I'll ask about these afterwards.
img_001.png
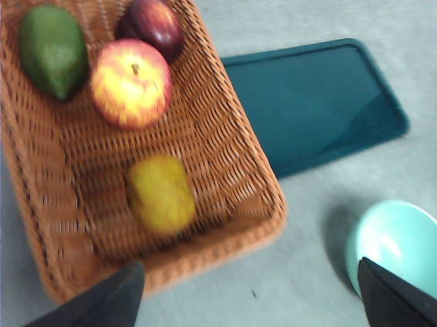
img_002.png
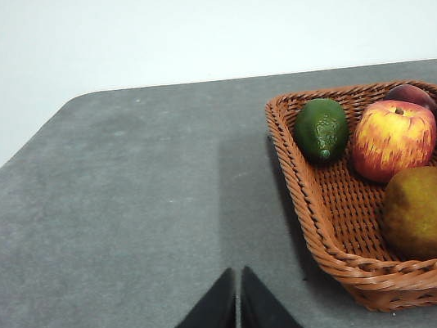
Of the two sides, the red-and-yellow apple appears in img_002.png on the right.
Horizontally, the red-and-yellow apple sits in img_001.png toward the left.
